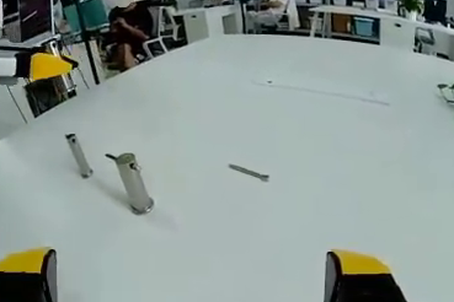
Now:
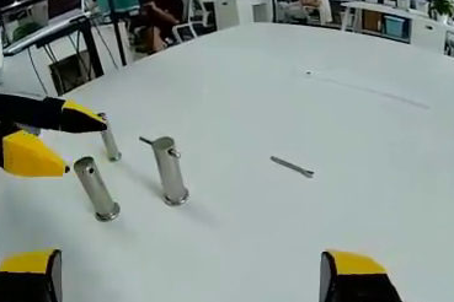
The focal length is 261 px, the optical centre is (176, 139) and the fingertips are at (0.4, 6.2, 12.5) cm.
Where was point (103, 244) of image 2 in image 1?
[79, 252]
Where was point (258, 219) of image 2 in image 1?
[219, 223]
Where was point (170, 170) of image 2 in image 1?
[133, 182]
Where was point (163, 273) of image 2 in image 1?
[132, 274]
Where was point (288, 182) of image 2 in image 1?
[248, 187]
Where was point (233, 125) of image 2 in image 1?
[195, 138]
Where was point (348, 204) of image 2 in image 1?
[308, 205]
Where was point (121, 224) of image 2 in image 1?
[93, 233]
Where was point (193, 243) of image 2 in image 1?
[158, 247]
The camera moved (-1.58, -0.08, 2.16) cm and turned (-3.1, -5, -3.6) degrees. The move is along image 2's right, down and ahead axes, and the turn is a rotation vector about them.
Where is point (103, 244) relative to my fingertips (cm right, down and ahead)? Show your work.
In image 1: (79, 252)
Lens distortion: too large to triangulate
Estimated depth: about 21.2 cm
Right of the camera: about -6.5 cm
Down from the camera: about 9.4 cm
Offset = (right, down, depth) - fingertips = (-6.5, 9.4, 21.2) - (0.4, 6.2, 12.5) = (-6.9, 3.2, 8.7) cm
Between the fingers? no
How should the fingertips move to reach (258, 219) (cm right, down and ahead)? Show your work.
In image 1: (219, 223)
Lens distortion: too large to triangulate
Estimated depth: about 20.8 cm
Right of the camera: about 7.0 cm
Down from the camera: about 6.8 cm
Offset = (right, down, depth) - fingertips = (7.0, 6.8, 20.8) - (0.4, 6.2, 12.5) = (6.6, 0.6, 8.3) cm
Between the fingers? no
